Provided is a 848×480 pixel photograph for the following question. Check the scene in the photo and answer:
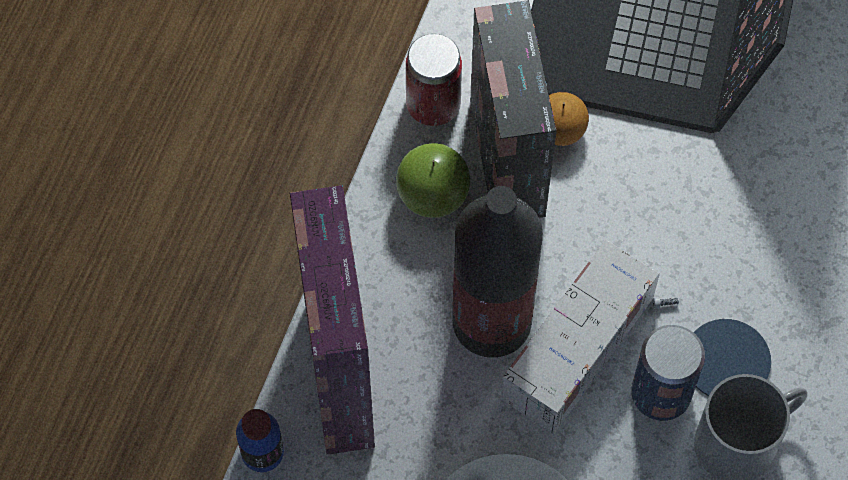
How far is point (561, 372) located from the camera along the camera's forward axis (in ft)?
7.192

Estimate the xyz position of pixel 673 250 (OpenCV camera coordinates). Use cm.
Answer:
(28.0, 1.2, 232.6)

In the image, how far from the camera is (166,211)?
10.316 ft

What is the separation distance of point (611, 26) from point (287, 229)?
85.3cm

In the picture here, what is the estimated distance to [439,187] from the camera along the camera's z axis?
7.480 feet

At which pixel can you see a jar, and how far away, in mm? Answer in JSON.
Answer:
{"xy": [433, 79], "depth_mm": 2288}

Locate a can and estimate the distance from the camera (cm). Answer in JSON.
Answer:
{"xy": [667, 372], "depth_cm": 213.6}

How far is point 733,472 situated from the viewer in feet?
7.160

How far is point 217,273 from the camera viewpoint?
122.14 inches

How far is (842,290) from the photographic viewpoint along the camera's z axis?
2.305m

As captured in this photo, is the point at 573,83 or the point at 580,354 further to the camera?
the point at 573,83

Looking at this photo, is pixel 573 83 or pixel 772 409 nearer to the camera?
pixel 772 409

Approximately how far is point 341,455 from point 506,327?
0.742ft

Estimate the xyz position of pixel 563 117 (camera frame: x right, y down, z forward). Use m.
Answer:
(0.157, -0.138, 2.333)

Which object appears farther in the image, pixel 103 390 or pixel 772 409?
pixel 103 390

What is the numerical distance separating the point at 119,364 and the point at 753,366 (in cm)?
112.1

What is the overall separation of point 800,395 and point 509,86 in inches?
17.47

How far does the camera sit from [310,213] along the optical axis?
6.630 ft

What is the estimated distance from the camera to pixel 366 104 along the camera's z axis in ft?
10.562
